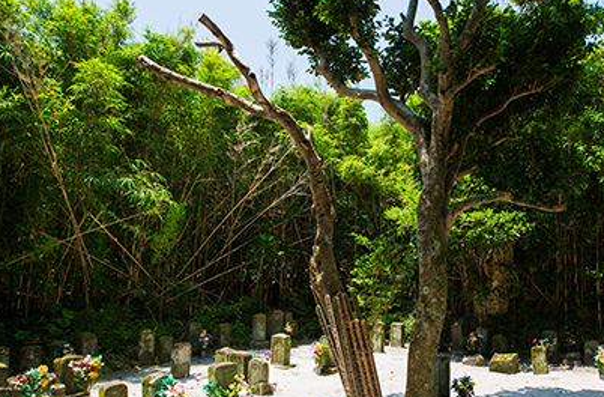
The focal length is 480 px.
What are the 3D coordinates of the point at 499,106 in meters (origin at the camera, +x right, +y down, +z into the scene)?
(2.40, -1.12, 5.53)

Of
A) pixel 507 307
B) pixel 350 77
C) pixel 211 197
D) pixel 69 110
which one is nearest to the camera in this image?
pixel 350 77

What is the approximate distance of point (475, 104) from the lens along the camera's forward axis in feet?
18.9

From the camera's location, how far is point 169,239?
1030cm

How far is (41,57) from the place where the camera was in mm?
8503

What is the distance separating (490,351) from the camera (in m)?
9.42

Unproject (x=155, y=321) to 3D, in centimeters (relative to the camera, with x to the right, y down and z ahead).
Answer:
(-301, 264, 1067)

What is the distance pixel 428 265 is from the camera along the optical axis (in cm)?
536

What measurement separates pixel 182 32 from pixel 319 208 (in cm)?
731

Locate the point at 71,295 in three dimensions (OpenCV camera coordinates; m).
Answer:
(-4.47, 1.98, 10.34)

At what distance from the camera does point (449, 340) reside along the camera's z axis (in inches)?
417

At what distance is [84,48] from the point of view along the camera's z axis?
9791 millimetres

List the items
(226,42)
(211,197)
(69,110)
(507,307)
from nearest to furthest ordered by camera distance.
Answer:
(226,42), (69,110), (507,307), (211,197)

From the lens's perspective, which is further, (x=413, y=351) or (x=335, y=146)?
(x=335, y=146)

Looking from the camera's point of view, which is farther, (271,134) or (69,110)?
(271,134)

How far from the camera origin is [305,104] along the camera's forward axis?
41.2 ft

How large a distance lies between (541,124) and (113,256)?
8805 millimetres

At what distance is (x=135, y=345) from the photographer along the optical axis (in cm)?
986

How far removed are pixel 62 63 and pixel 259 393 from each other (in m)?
6.83

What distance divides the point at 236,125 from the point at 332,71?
5885 millimetres

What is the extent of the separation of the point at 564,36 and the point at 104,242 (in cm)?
902

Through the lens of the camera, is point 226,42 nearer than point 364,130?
Yes

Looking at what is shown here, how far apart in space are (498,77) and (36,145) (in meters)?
7.25
